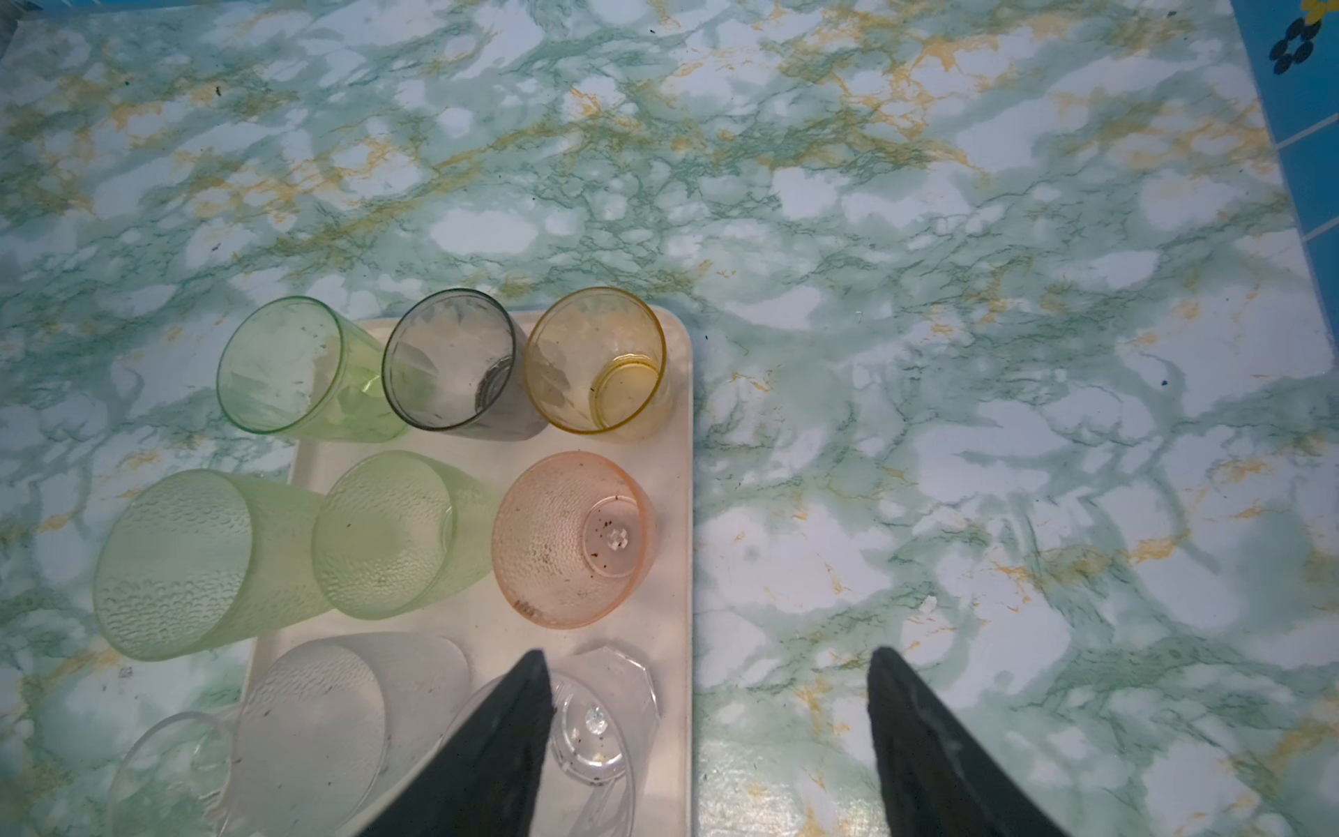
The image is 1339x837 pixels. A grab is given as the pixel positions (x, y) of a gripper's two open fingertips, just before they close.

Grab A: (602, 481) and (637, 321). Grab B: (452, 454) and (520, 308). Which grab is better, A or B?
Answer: B

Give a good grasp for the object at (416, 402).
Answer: [[515, 451], [525, 305]]

